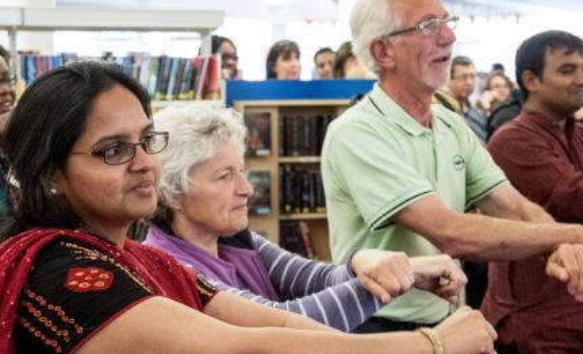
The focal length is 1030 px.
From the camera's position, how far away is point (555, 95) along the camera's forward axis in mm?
3038

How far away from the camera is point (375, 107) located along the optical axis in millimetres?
2468

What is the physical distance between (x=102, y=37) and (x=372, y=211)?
16.7 metres

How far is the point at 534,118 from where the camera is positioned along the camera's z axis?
3037 mm

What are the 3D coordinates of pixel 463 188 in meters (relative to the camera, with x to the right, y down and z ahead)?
(0.42, 0.03, 2.51)

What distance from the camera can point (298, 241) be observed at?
21.1ft

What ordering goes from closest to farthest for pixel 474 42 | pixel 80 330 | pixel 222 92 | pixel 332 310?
pixel 80 330, pixel 332 310, pixel 222 92, pixel 474 42

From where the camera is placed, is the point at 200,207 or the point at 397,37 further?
the point at 397,37

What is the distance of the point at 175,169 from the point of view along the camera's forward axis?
211 cm

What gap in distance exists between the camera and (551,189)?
9.46ft

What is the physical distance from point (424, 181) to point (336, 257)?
373 millimetres

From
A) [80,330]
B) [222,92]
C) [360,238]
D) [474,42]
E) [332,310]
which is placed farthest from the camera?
[474,42]

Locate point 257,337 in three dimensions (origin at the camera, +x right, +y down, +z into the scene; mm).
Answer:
(-41, 194, 1243)

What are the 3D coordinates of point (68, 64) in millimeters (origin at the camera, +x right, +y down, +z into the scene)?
(-316, -160, 1474)

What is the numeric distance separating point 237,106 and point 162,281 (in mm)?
4831

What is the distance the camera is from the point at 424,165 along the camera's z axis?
2424mm

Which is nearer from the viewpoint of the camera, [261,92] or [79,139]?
[79,139]

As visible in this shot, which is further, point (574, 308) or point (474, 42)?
point (474, 42)

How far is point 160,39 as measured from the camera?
1800 centimetres

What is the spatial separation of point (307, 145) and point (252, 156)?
0.36 metres

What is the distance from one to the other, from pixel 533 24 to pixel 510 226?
75.7 ft

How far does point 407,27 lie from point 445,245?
0.57 m

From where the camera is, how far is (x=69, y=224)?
1405 millimetres
